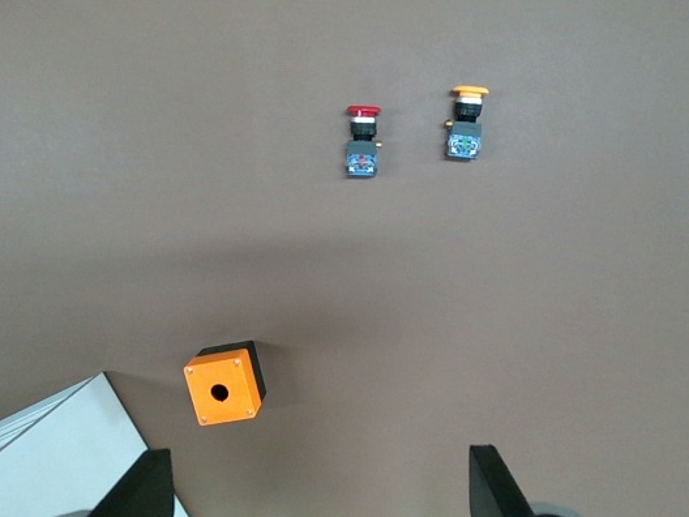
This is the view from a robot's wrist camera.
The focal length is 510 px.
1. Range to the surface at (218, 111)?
About 60 centimetres.
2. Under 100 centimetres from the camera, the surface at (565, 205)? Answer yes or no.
yes
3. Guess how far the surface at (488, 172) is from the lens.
It's about 59 centimetres away.
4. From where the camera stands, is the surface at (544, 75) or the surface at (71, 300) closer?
Closer: the surface at (544, 75)
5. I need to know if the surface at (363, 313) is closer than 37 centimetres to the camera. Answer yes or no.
no
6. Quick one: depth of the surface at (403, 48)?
Somewhere near 57 centimetres.
